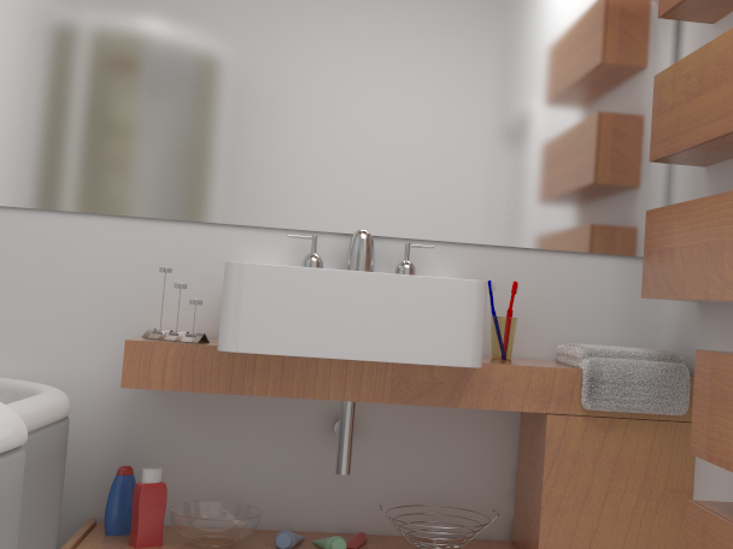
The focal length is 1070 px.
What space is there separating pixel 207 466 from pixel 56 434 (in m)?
0.59

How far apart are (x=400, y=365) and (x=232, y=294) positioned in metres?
0.50

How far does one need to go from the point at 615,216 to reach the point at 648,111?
13.5 inches

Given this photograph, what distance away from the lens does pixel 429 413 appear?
319 centimetres

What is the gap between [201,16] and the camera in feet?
10.4

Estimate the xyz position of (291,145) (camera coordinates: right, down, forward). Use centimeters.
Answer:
(-22, -38, 317)

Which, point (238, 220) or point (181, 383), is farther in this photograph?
point (238, 220)

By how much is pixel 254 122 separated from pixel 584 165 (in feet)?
3.28

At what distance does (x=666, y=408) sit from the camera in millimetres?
2828

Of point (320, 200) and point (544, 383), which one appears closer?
point (544, 383)

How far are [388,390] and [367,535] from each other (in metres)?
0.57

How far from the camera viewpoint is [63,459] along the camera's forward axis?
2756 mm

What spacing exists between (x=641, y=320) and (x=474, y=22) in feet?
3.43

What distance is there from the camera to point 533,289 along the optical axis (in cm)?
321

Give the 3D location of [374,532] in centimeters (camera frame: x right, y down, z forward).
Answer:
(3, 76, 318)

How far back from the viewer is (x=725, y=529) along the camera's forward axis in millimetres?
2234

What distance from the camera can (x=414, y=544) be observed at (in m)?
2.95

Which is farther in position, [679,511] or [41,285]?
[41,285]

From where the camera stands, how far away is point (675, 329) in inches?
122

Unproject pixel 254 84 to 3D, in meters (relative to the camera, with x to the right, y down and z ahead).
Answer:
(-0.33, -0.56, 3.17)

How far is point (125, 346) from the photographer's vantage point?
9.16ft
